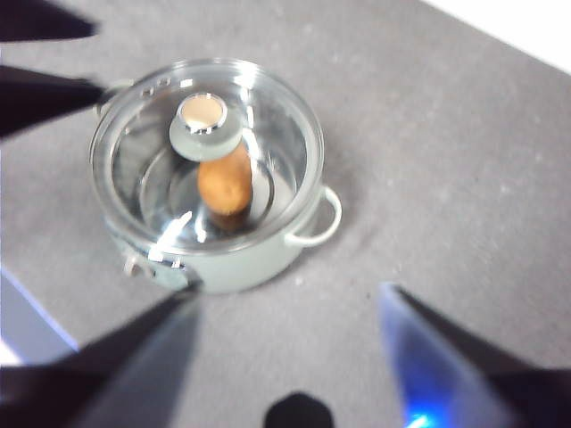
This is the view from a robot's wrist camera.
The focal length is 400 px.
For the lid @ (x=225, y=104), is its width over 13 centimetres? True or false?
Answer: True.
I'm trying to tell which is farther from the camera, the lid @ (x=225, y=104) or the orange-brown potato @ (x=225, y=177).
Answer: The orange-brown potato is the more distant one.
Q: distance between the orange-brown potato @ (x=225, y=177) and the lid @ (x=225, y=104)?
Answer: 0.092 metres or so.
